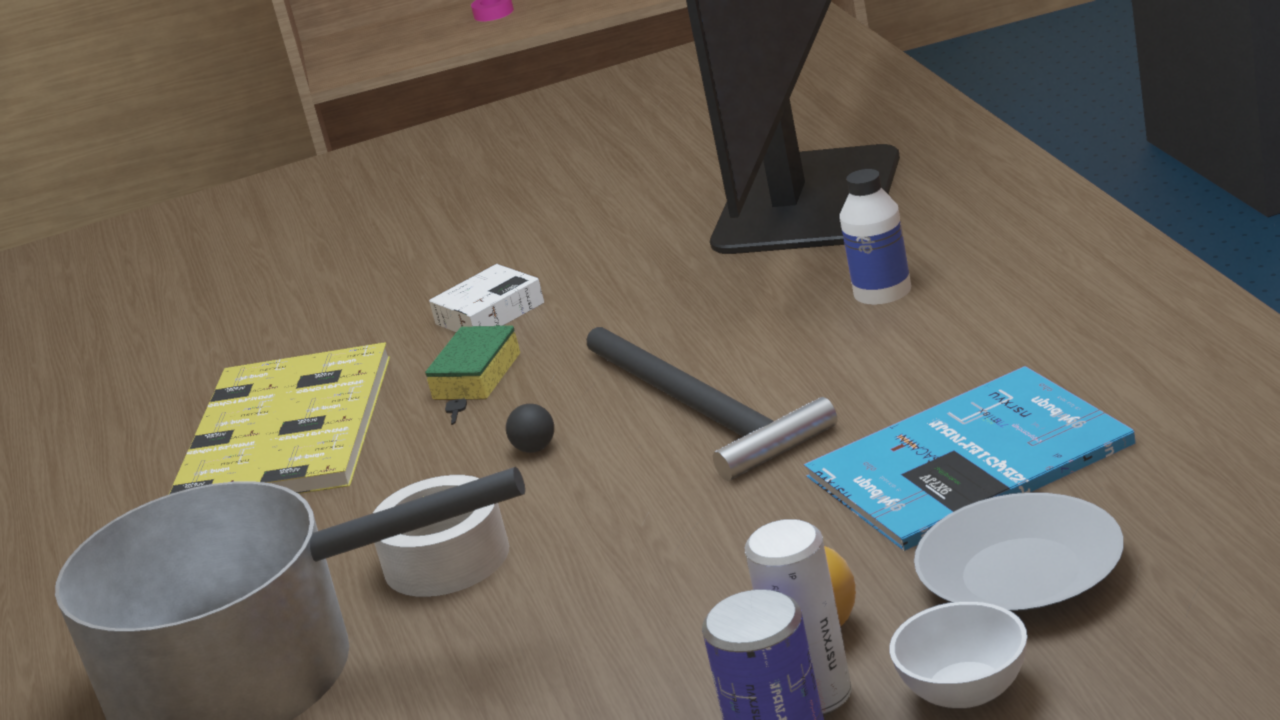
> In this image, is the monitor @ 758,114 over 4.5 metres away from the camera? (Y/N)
N.
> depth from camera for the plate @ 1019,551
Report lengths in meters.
1.69 metres.
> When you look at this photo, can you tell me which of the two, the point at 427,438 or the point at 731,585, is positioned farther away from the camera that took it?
The point at 427,438.
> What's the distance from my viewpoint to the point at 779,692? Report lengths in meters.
1.47 metres.
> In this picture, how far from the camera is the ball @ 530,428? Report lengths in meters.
1.96 metres.
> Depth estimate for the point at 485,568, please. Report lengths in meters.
1.82 metres.
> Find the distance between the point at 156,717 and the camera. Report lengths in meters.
1.67 metres.
